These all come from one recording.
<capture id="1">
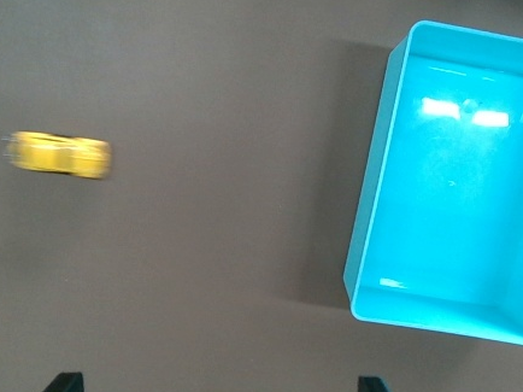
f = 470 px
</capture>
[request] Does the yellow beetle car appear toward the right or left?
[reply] left
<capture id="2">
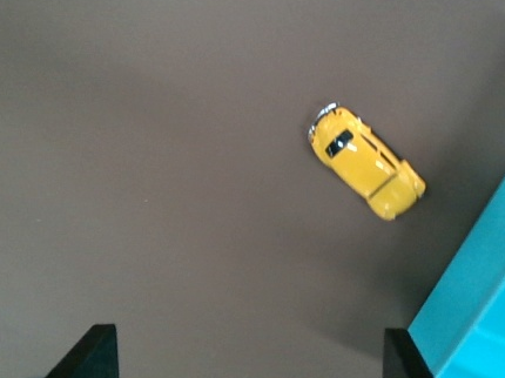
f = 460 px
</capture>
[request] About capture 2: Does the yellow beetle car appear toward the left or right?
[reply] right
